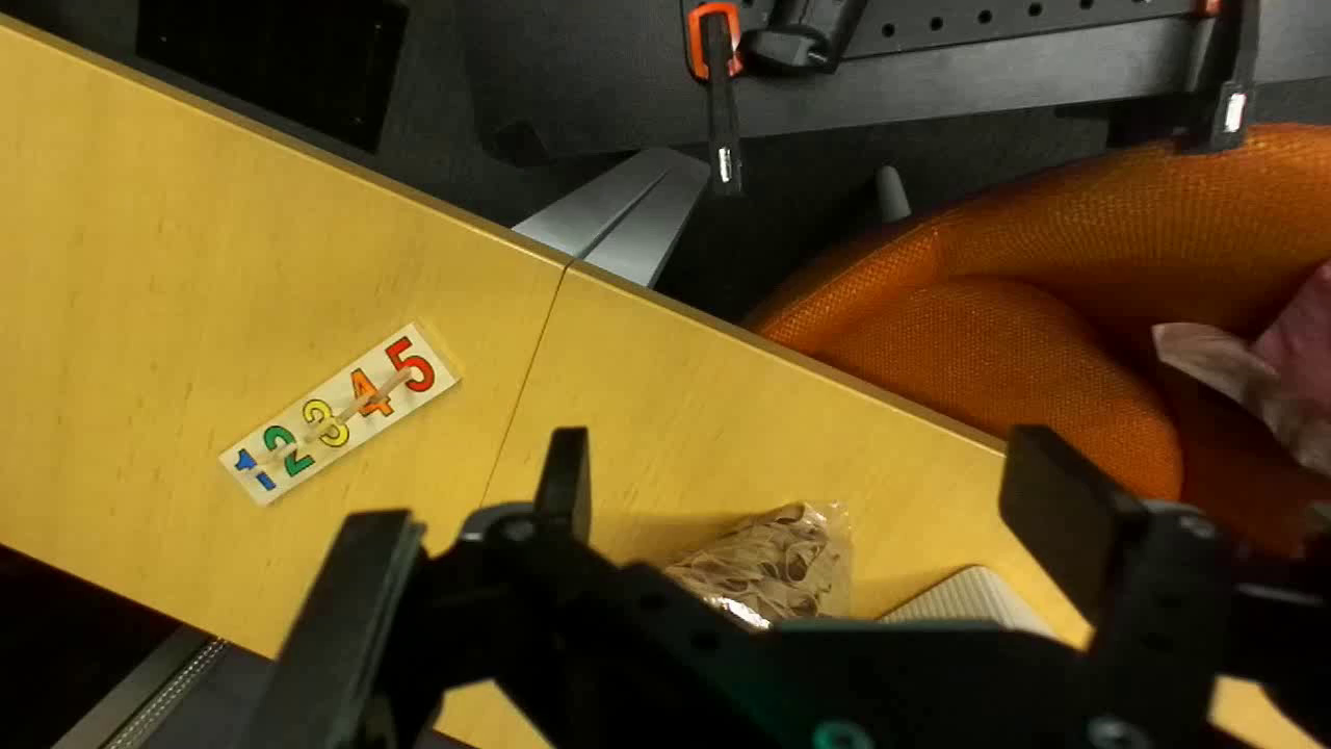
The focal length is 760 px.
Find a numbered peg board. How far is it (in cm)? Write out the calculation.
Location: (270, 476)
Edge pixels: (317, 388), (356, 446)
Size in pixels = sqrt((356 - 317)^2 + (446 - 388)^2) = 70 px
Physical size: about 5.2 cm
Distance from the camera = focal length * physical size / size in pixels = 760 * 5.2 / 70 = 56.5 cm
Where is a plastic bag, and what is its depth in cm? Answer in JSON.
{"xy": [770, 573], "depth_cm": 48.5}
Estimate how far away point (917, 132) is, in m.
1.280
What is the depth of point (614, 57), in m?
0.495
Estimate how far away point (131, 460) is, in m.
0.632
